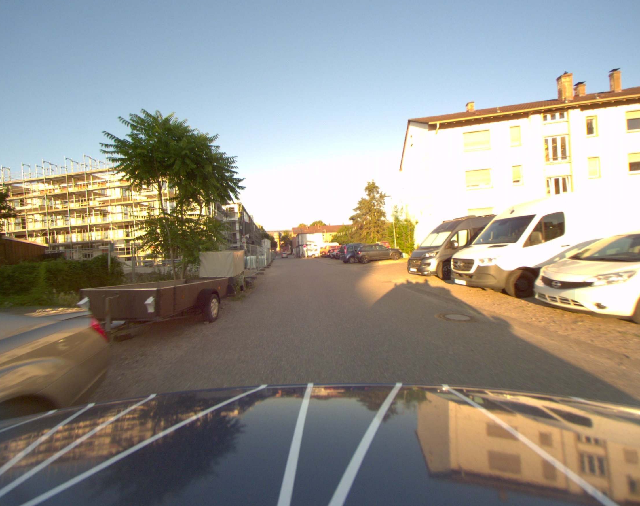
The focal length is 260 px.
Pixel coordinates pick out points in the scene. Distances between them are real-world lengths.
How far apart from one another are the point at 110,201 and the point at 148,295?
33649 millimetres

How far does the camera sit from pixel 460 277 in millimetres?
7471

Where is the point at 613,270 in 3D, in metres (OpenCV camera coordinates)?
(5.13, 0.31, 4.77)

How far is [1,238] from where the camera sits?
8.52 meters

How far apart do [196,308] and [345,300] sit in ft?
14.9

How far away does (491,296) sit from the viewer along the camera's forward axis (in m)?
7.72

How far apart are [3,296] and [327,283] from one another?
33.6ft

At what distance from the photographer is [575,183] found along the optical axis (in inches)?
714

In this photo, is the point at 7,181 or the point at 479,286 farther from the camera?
the point at 7,181

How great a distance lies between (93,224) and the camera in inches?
1155

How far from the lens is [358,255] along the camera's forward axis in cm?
2249

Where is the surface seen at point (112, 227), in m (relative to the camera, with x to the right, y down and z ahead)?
(-26.54, -3.19, 32.51)

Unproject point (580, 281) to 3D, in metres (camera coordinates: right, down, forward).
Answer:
(4.60, 0.51, 4.81)

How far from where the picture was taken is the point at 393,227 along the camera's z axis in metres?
26.0

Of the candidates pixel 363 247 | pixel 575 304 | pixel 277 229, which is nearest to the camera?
pixel 575 304

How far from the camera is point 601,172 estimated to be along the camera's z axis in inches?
717

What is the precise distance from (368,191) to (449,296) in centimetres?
6619

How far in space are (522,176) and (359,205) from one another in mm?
61878

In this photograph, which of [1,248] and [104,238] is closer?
[1,248]

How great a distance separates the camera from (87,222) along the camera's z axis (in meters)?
29.2

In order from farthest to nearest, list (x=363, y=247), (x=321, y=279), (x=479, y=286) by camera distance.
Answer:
(x=363, y=247) > (x=321, y=279) > (x=479, y=286)

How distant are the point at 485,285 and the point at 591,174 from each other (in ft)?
63.1

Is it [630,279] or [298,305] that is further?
[298,305]
